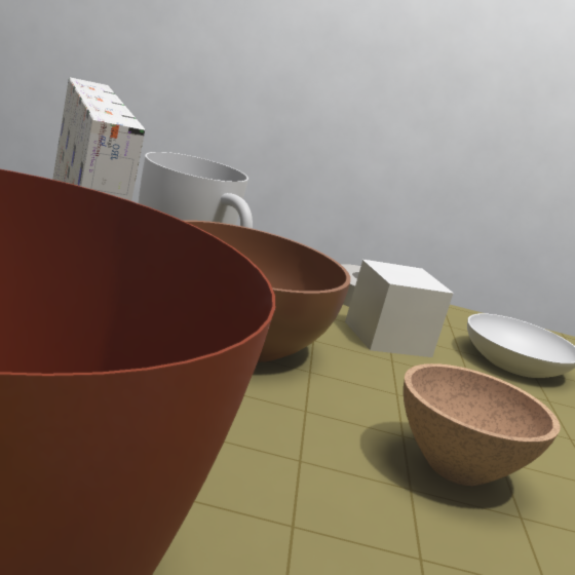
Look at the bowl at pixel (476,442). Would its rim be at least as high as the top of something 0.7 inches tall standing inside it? yes
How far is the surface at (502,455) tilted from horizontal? 70 deg
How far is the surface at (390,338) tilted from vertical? 0 deg
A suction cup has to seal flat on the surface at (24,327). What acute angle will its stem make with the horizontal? 12 deg
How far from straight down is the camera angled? 73 deg
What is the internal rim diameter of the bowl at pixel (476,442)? 3.0 inches
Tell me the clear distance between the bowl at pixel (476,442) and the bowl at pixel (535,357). 5.1 inches
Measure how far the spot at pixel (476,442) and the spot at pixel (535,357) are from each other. 8.4 inches
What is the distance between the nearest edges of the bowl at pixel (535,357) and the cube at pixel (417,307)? 1.3 inches
